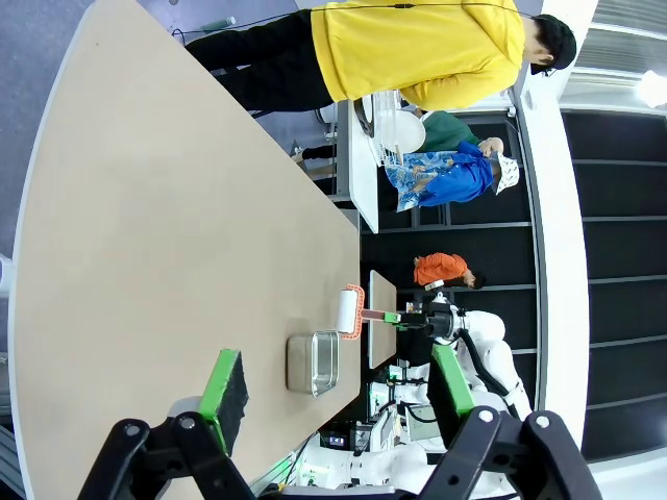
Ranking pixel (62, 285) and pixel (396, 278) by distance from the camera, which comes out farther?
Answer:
pixel (396, 278)
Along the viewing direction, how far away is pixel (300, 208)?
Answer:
about 0.8m
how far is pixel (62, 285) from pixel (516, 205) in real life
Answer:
about 3.8m
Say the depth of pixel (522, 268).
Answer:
about 3.3m
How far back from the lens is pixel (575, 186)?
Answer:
about 3.1m
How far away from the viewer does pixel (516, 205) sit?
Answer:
about 3.4m
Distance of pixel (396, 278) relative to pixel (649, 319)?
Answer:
about 2.6m
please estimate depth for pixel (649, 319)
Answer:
about 2.7m
